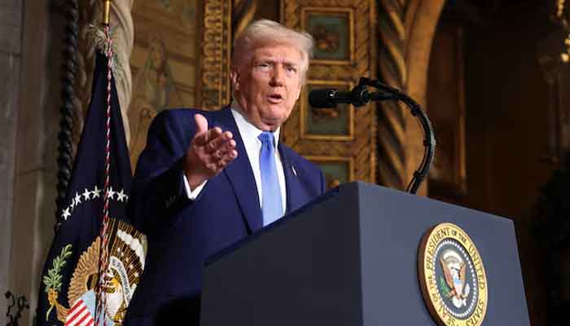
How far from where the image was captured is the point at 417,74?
1301cm

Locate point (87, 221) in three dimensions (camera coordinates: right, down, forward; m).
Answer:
(-0.72, 0.21, 7.91)

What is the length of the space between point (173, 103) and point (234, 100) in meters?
4.31

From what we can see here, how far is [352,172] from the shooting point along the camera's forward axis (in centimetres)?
1225

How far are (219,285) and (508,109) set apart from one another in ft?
41.1

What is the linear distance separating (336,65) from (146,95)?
190cm

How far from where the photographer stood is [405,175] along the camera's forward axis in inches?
487

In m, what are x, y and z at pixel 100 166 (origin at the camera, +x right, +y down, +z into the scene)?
(-0.69, 0.01, 8.09)

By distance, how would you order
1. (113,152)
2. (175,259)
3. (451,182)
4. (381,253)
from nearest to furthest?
(381,253) < (175,259) < (113,152) < (451,182)

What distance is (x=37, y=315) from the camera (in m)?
7.74

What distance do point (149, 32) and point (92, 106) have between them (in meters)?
3.02

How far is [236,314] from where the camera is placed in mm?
4930

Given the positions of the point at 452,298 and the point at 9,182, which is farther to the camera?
the point at 9,182

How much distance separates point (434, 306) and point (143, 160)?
182cm

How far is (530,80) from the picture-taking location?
1748 cm

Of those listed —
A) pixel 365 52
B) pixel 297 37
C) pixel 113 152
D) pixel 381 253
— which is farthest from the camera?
pixel 365 52

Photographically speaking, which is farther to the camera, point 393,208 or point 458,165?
point 458,165

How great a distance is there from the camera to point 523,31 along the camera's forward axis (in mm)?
17778

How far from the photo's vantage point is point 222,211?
5.94 metres

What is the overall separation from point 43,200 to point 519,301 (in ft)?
15.1

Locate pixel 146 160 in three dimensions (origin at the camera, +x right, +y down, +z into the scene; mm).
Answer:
(-396, -8, 6176)

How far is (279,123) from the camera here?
22.1 feet
